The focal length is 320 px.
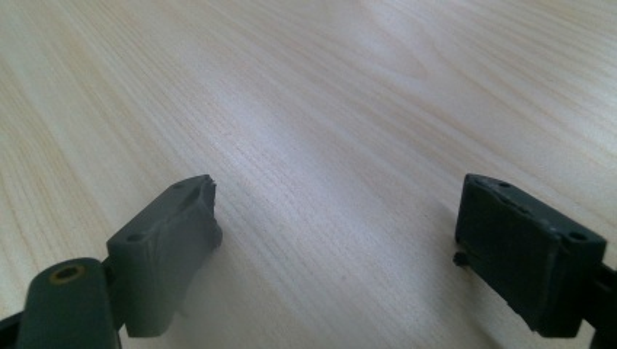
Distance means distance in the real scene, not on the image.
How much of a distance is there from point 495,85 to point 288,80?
9.0cm

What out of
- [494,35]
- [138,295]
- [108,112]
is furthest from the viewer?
[494,35]

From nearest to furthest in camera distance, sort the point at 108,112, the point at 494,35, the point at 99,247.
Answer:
the point at 99,247
the point at 108,112
the point at 494,35

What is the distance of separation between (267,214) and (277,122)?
0.040 meters

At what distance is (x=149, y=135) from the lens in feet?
0.409

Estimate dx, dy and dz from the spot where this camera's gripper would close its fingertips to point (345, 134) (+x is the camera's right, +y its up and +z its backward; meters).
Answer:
(0.006, 0.022, -0.013)

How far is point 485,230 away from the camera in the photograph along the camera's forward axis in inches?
3.10

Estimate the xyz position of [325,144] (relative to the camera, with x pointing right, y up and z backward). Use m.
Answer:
(0.007, 0.011, -0.123)

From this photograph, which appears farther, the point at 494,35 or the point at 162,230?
the point at 494,35

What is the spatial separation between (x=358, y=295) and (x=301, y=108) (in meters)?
0.076

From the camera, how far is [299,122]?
128 millimetres

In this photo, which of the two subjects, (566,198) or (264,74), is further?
(264,74)

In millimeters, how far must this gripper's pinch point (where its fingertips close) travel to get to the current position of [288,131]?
32

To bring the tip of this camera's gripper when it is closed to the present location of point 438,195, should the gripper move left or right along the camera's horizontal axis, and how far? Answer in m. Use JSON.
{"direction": "right", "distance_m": 0.038}

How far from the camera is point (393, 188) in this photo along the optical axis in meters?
0.114

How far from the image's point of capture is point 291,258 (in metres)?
0.102

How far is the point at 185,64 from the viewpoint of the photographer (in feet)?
0.472

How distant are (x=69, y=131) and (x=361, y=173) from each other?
116 millimetres

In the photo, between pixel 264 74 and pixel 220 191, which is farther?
pixel 264 74

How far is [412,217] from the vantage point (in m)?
0.108

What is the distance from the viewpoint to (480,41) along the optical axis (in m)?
0.151

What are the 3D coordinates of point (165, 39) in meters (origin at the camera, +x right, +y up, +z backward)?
(-0.069, 0.065, -0.152)

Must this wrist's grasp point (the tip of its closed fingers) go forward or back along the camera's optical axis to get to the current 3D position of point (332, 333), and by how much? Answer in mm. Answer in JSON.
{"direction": "back", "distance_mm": 21}

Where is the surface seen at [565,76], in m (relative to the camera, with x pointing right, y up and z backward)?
(0.114, 0.043, -0.139)

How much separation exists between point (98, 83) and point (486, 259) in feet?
0.528

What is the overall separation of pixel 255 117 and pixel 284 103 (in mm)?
14

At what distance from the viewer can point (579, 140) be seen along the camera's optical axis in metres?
0.123
